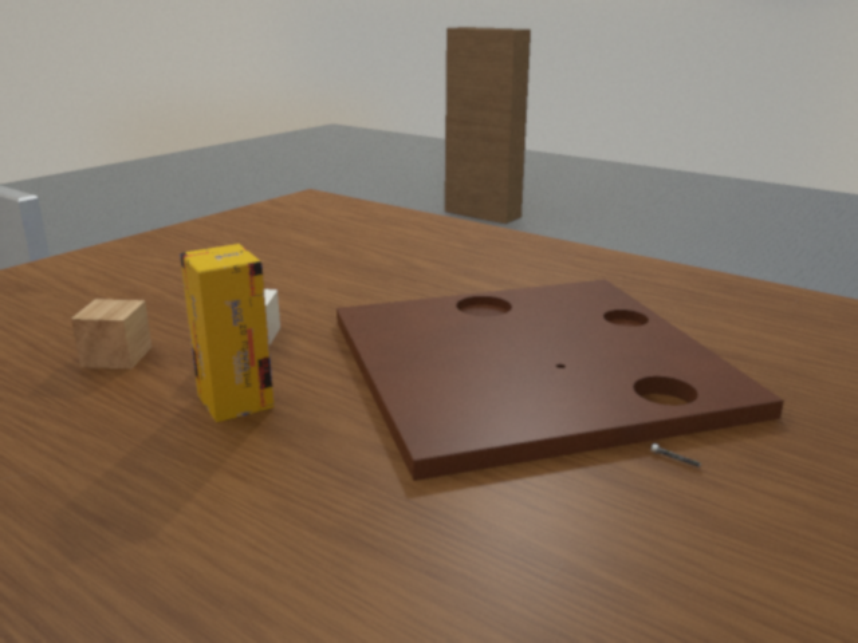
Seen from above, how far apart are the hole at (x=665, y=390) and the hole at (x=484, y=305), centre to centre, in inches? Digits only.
6.2
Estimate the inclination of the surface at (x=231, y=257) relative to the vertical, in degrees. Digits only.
90
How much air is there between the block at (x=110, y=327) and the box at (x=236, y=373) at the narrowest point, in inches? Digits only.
2.5
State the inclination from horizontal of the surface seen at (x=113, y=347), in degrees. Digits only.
90
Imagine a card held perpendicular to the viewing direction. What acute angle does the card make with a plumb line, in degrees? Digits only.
23
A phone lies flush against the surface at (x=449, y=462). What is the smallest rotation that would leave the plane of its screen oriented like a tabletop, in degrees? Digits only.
89
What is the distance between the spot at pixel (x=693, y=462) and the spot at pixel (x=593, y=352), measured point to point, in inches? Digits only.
4.4
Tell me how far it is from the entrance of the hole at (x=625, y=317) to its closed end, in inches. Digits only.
0.3
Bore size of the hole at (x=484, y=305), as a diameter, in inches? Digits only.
1.6
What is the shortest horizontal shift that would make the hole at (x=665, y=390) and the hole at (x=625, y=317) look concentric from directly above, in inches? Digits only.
4.1
